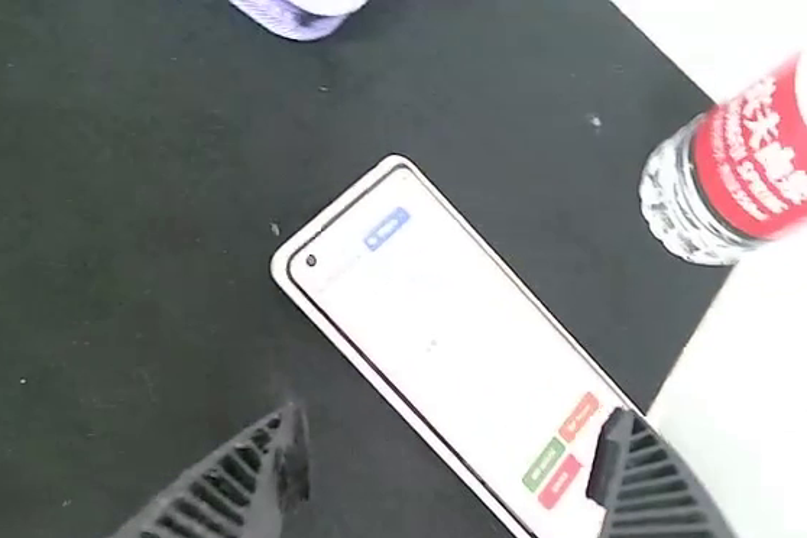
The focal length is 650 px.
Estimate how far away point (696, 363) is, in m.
0.282
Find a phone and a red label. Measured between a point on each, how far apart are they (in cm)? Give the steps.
Phone: at (440, 349), depth ≈ 24.3 cm
Red label: at (744, 161), depth ≈ 24.6 cm
Difference across the image ≈ 13.3 cm
Depth difference = 24.6 − 24.3 = 0.3 cm
Total distance = √(difference across the image² + depth difference²) = √(13.3² + 0.3²) = 13.3 cm
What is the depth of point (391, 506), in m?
0.229
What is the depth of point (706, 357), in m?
0.284
